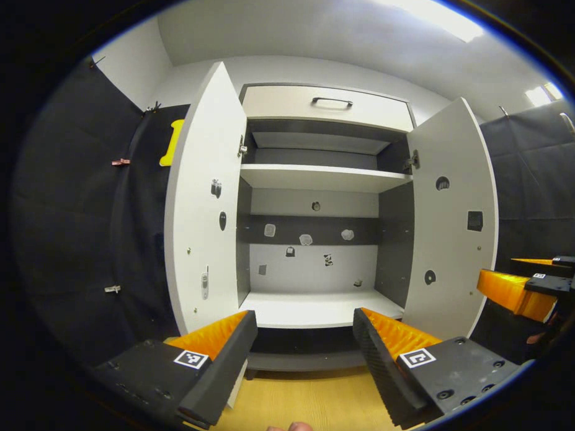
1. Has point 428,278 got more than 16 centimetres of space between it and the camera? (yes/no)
Yes.
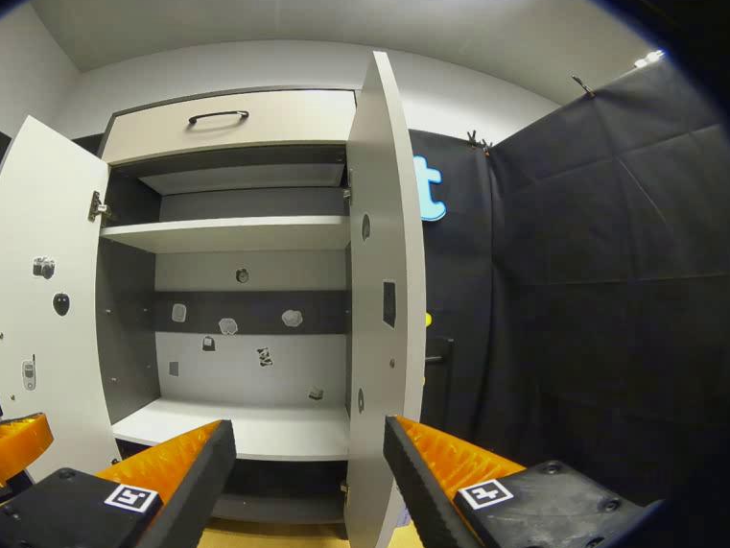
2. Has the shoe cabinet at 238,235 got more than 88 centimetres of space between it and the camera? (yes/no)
No.
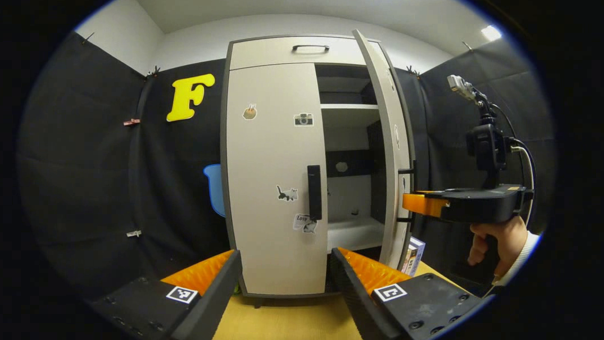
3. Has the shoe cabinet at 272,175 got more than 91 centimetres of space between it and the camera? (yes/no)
No.
